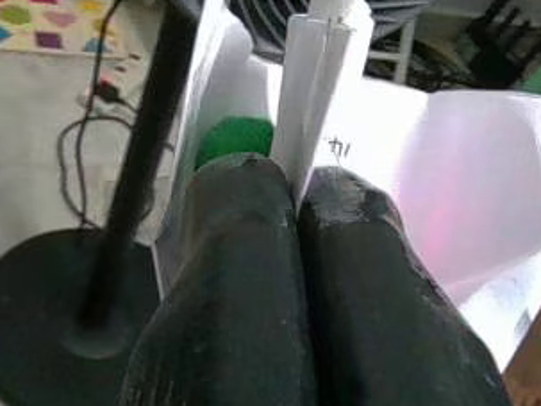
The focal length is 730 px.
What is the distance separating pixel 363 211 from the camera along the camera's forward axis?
0.089 metres

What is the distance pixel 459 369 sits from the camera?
64mm

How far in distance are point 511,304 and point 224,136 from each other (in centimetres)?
5.4

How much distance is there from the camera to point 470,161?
0.402 feet

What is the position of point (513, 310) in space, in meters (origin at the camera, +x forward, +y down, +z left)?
(0.115, 0.016, -0.037)

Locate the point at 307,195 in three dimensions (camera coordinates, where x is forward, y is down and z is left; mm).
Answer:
(97, -1, -5)

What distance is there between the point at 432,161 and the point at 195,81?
43 millimetres

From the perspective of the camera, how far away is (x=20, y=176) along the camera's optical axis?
3.394 ft

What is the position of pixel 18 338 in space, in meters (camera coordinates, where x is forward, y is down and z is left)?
(0.865, 0.162, 0.302)

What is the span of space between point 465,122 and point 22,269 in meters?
0.871

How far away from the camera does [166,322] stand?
0.067 meters

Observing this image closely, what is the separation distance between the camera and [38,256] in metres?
0.936

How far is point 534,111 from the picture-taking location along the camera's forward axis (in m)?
0.121

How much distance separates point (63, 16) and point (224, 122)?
1.271 m

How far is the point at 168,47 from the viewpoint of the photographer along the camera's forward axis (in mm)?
620

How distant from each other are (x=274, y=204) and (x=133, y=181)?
0.661 m

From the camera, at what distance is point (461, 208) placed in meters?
0.121

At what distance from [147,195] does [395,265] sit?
696mm
